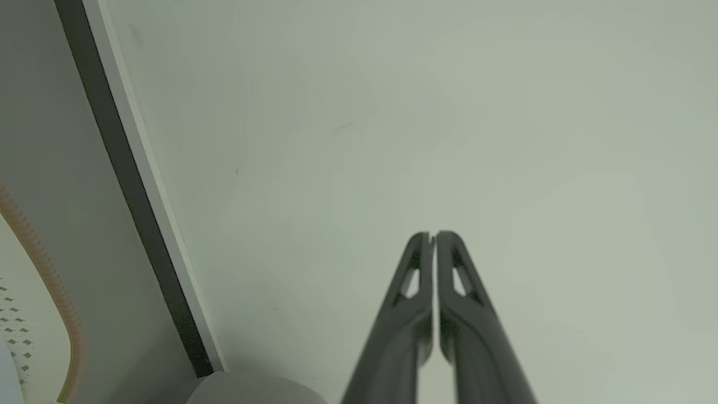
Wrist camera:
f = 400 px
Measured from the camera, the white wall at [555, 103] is 55.5 centimeters away.
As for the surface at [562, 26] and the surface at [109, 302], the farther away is the surface at [109, 302].
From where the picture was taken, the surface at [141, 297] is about 78.5 centimeters away.
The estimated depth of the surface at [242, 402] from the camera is 72.4 centimeters.
